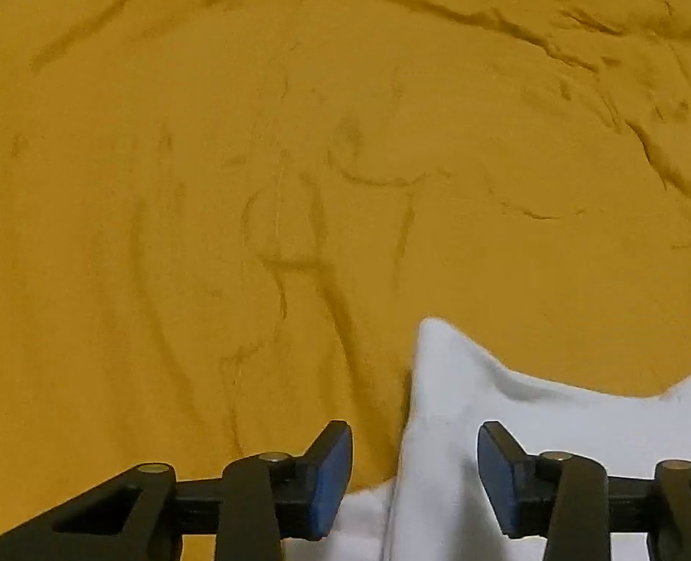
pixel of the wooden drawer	wooden drawer not visible
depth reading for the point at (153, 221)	27.7 centimeters
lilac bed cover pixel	not in this picture
